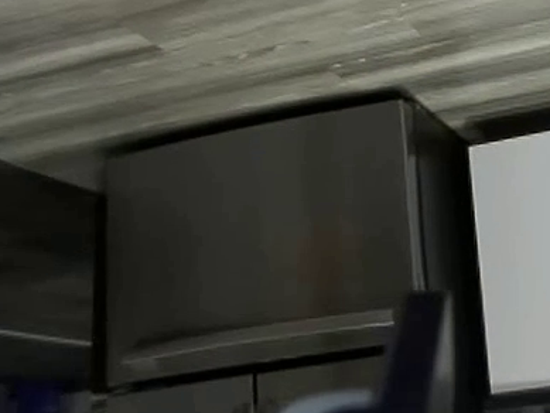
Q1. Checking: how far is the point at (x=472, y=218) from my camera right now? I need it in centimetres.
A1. About 330.4 centimetres.

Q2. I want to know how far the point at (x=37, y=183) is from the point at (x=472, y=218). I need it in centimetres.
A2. About 140.6 centimetres.

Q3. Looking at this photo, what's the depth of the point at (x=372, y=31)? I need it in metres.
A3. About 2.723 metres.

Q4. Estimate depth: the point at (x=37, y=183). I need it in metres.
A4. About 3.631 metres.

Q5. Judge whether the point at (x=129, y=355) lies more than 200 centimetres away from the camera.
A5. Yes.

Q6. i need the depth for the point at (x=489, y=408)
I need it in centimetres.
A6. About 317.5 centimetres.

